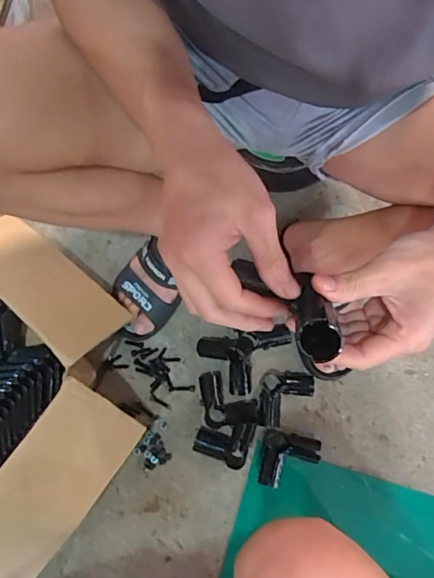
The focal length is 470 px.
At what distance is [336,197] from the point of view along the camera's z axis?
2.580ft

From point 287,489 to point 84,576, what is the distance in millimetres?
326

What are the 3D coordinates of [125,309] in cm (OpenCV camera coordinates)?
(-13.7, 3.1, 70.0)

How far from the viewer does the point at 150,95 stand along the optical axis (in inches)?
13.36

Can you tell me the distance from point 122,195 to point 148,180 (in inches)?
1.92

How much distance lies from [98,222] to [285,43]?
0.29 metres

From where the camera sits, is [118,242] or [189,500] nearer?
[189,500]

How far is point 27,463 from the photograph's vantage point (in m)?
0.59

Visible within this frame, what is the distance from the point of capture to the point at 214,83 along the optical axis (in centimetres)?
51.0

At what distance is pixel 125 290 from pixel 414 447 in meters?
0.51

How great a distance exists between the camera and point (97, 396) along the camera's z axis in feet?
2.06

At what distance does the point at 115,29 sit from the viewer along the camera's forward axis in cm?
36.1

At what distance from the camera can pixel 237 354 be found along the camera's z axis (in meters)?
0.71

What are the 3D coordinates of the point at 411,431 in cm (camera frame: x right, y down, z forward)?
(30.0, 22.1, 71.9)

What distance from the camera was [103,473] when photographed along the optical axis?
2.078 ft

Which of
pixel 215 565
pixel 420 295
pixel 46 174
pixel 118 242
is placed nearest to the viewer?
pixel 420 295

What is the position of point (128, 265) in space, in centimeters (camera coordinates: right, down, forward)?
(-14.1, -3.8, 73.8)

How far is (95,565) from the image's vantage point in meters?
0.69

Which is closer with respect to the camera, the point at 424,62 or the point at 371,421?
the point at 424,62

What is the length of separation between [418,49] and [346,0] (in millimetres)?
70

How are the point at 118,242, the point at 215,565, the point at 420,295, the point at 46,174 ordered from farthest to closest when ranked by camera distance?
the point at 118,242 > the point at 215,565 > the point at 46,174 > the point at 420,295

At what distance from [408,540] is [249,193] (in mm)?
612
